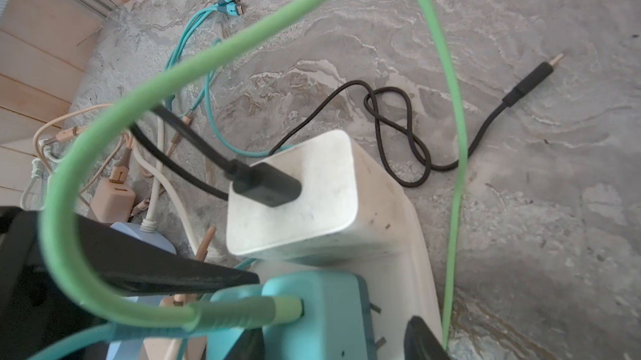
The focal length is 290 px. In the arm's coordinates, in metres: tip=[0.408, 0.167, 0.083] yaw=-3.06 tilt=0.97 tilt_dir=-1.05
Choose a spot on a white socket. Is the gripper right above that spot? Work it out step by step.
White socket: pixel (408, 298)
Spot straight below the gripper: (323, 335)
Error right in the picture ≈ 0.017 m
Error up in the picture ≈ 0.011 m
Picture right, in the arm's axes = (cos(yaw), sin(yaw)) = (cos(-3.06), sin(-3.06)) = (-0.997, -0.082)
Picture up, in the arm's axes = (-sin(yaw), cos(yaw)) = (0.082, -0.997)
Move = error right × picture right + error up × picture up = 0.017 × (-0.997, -0.082) + 0.011 × (0.082, -0.997) = (-0.016, -0.012) m
New position = tip + move = (0.408, 0.167) + (-0.016, -0.012) = (0.392, 0.155) m
Distance to move = √((-0.016)² + (-0.012)²) = 0.02000 m
Lined up (within 0.02 m)? 0.02000 ≥ 0.02, so no
